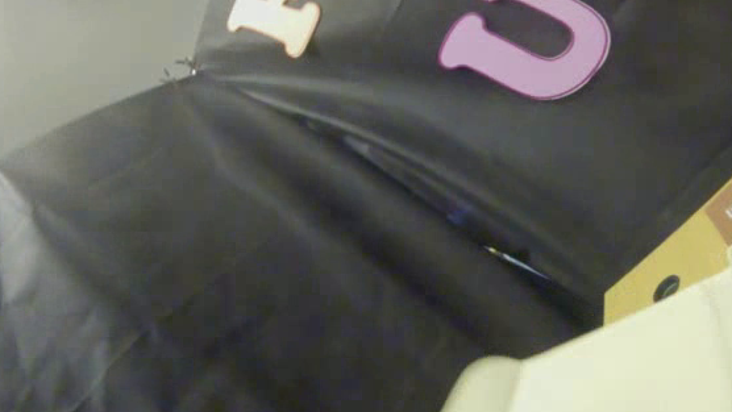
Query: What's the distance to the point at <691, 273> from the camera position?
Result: 0.523 m
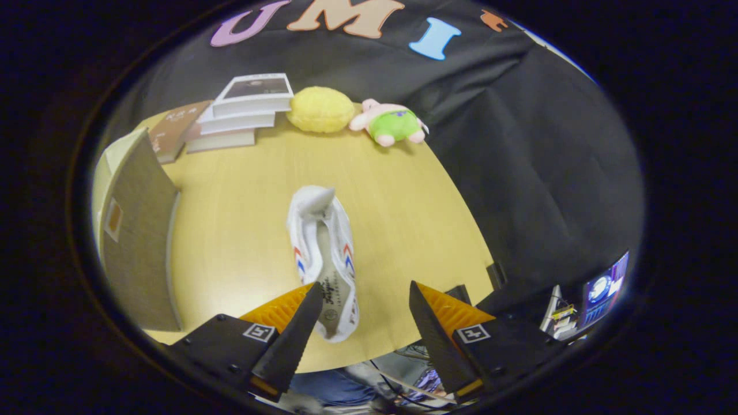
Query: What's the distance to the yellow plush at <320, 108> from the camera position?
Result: 0.348 m
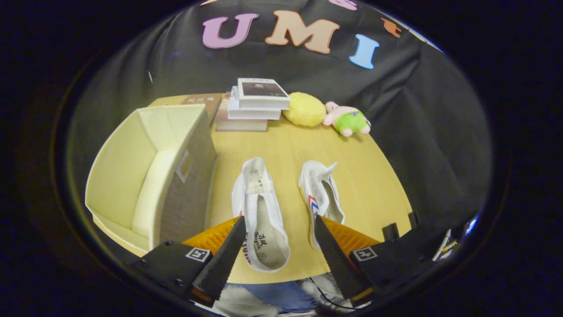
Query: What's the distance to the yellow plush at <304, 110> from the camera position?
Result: 0.469 m
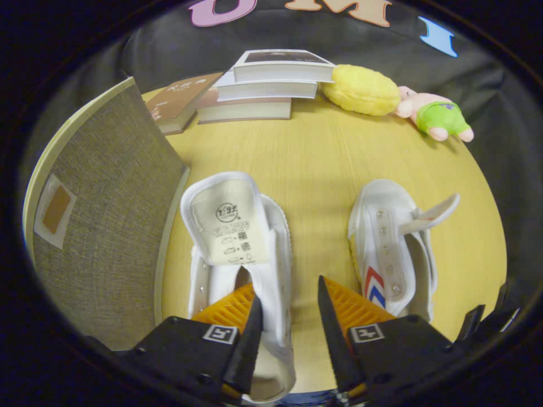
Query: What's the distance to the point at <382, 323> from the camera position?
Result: 0.057 m
